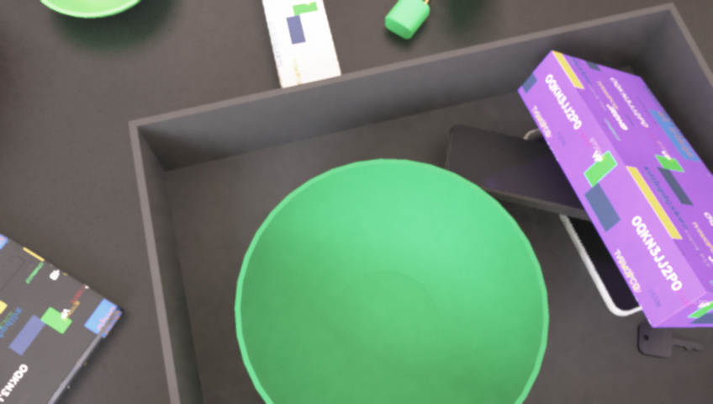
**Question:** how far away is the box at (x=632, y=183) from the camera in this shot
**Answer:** approx. 380 millimeters

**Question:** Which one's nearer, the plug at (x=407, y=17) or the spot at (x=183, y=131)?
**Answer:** the spot at (x=183, y=131)

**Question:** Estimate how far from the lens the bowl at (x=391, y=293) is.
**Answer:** approx. 464 millimeters

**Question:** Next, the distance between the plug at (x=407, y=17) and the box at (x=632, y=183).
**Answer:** approx. 248 millimeters

